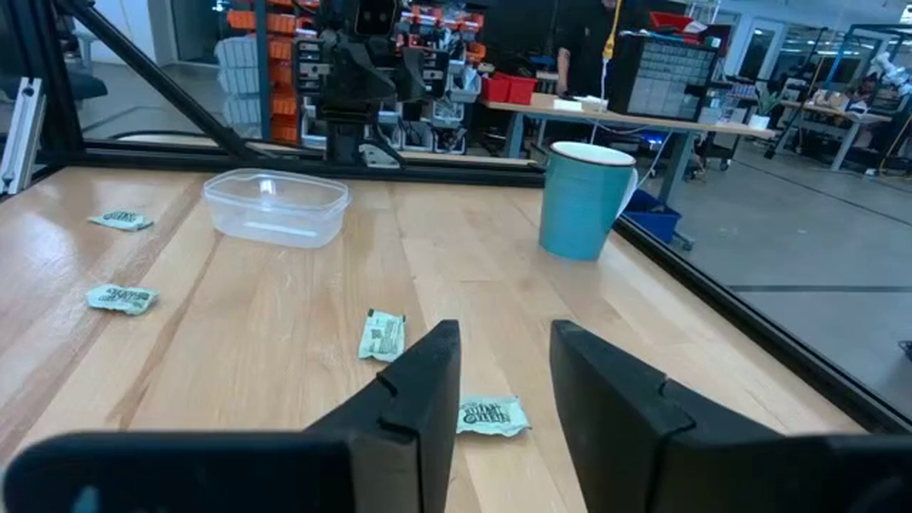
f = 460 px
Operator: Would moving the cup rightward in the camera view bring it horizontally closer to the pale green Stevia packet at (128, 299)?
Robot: No.
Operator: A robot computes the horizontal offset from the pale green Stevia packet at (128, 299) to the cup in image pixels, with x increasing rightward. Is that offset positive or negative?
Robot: Positive.
